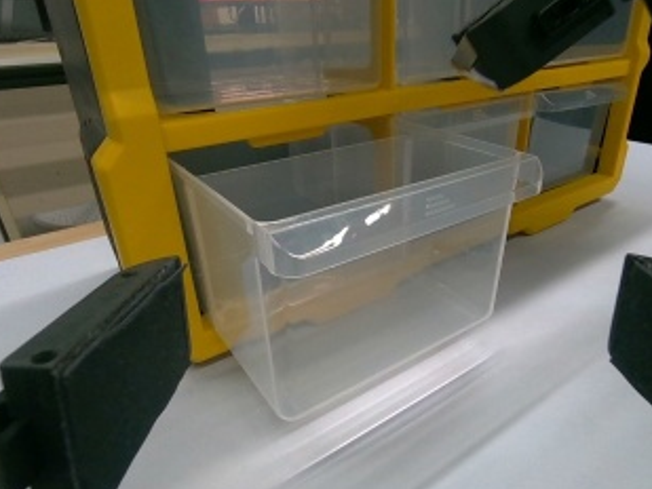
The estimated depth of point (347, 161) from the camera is 24.0 centimeters.
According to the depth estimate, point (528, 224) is 33.5 centimeters from the camera.
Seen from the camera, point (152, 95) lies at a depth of 18.1 centimeters.
